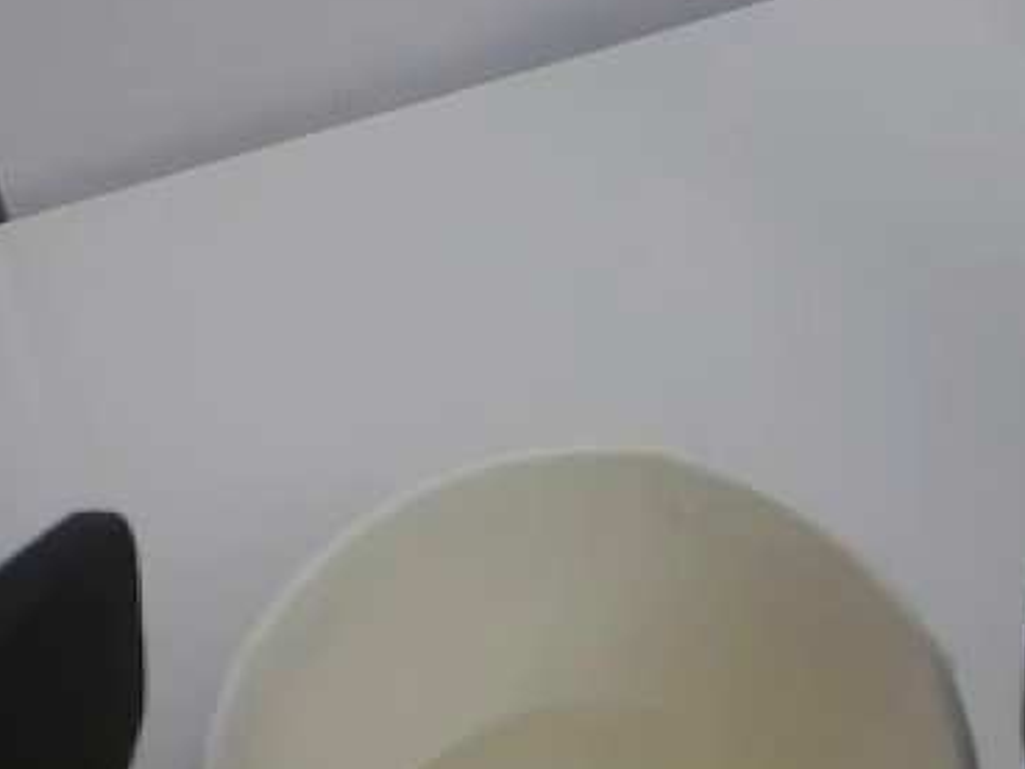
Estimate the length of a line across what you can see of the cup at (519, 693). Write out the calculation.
Physical size: about 7.0 cm
Edges: (224, 693), (956, 693)
Apparent size = 956 - 224 = 732 px
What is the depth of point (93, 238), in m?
0.332
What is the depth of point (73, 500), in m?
0.263
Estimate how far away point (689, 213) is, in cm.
34.0
